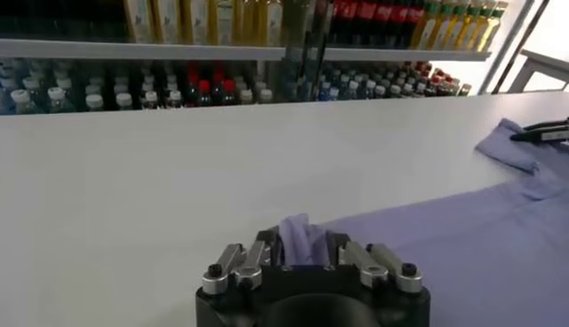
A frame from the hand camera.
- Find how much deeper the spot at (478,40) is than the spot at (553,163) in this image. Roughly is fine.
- 823 mm.
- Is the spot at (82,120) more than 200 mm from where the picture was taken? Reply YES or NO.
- YES.
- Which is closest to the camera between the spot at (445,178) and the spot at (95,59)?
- The spot at (445,178).
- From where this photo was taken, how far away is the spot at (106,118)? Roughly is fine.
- 326 mm.
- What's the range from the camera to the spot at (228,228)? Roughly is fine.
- 231 mm.
